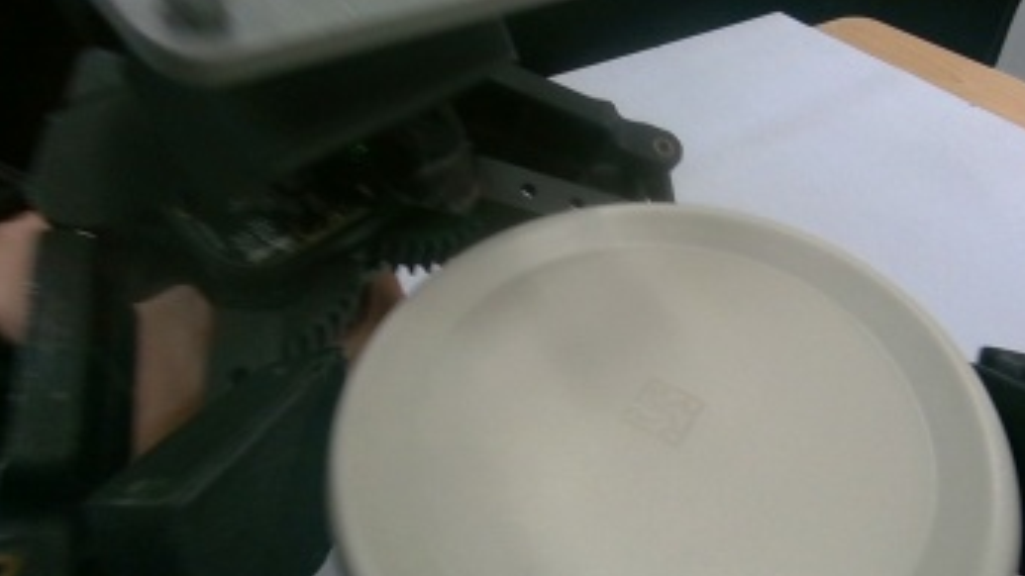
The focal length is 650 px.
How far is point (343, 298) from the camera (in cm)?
11.0
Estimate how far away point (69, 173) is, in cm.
9.2
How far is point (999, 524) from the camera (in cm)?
6.8
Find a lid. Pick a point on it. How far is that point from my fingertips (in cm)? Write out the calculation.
Where the fingertips would meet: at (647, 372), depth ≈ 11.2 cm
Lid: at (672, 494), depth ≈ 7.2 cm
Forward = object depth - fingertip depth = 7.2 - 11.2 = -4.0 cm
Right of the fingertips ≈ 0.0 cm
Down from the fingertips ≈ 1.1 cm
Total distance = sqrt(forward^2 + right^2 + down^2) = sqrt((-4.0)^2 + 0.0^2 + 1.1^2) = 4.1 cm
